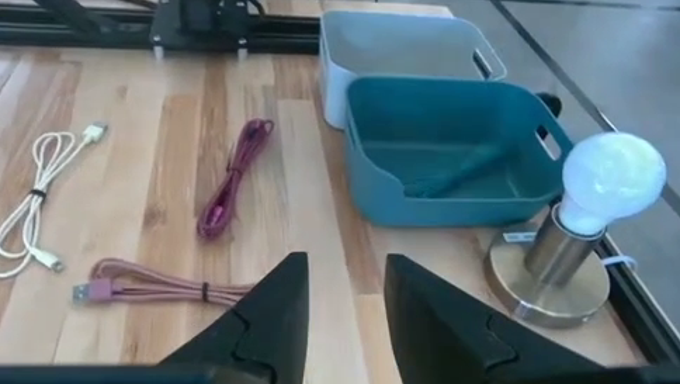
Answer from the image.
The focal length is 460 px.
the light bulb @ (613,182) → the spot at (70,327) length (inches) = 15.1
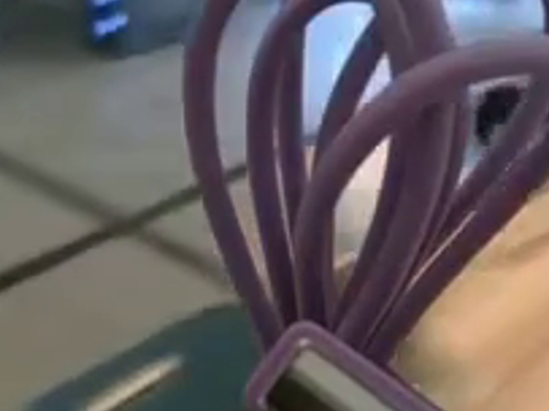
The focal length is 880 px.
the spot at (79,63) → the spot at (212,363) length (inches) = 133.1
